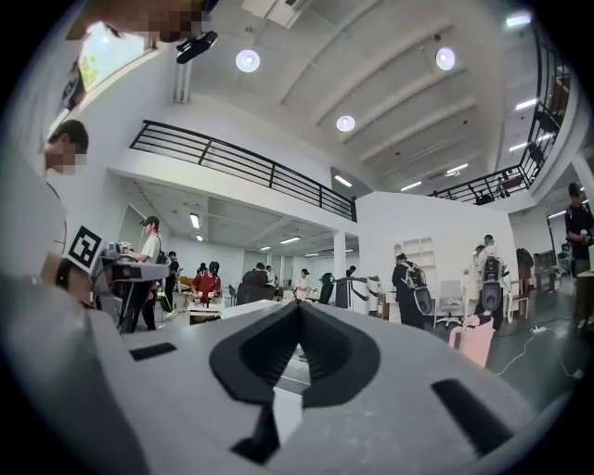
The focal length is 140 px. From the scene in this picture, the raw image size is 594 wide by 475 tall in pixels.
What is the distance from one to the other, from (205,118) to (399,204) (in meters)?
5.544

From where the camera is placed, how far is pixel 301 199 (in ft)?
10.869

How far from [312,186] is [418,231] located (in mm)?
3025

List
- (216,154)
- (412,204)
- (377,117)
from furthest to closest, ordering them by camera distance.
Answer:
(377,117) → (412,204) → (216,154)

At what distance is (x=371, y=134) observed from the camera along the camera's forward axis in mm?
4547

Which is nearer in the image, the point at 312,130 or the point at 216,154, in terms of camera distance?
the point at 216,154

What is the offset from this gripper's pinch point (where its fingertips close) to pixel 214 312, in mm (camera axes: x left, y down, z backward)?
(1277, 1188, -1706)

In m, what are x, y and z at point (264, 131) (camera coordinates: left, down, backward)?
(0.922, -2.849, -3.393)

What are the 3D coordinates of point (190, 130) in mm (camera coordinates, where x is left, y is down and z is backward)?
(2444, -2332, -2300)

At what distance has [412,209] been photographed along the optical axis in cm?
300.2

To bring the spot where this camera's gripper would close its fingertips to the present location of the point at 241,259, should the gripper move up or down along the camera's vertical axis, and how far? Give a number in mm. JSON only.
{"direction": "down", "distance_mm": 1341}

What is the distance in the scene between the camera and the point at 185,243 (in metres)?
5.525

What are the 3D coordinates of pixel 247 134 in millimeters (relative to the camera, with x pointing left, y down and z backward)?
(1315, -2568, -3103)

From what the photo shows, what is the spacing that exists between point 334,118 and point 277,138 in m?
2.521

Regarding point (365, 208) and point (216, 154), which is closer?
point (216, 154)

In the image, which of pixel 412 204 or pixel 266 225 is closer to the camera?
pixel 412 204

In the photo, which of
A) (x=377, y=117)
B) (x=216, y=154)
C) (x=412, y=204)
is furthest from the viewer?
(x=377, y=117)

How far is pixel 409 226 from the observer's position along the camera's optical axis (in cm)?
299.9

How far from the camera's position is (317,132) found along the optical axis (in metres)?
4.543

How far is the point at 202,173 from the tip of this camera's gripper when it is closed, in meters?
2.932

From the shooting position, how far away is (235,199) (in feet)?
8.291

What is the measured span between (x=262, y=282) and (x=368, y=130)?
20.453 ft

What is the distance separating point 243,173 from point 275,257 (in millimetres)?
5401

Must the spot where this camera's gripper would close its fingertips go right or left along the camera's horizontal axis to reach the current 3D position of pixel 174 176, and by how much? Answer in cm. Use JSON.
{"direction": "left", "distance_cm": 213.7}

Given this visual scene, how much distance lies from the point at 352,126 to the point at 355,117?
1503 millimetres

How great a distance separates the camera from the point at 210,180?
7.363 ft

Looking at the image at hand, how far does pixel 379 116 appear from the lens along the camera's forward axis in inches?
147.24
